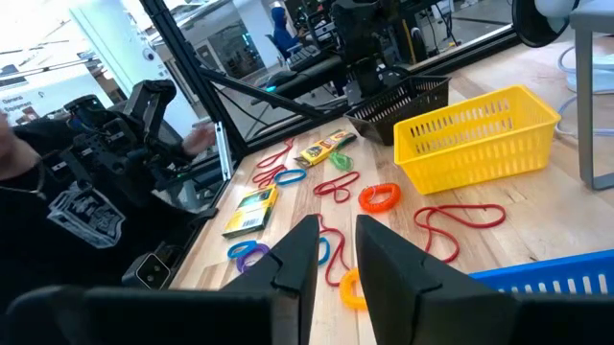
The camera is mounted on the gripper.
The fingertips lie closer to one of the slotted blue bin at [580, 273] and the small yellow slotted plastic bin at [476, 142]: the slotted blue bin.
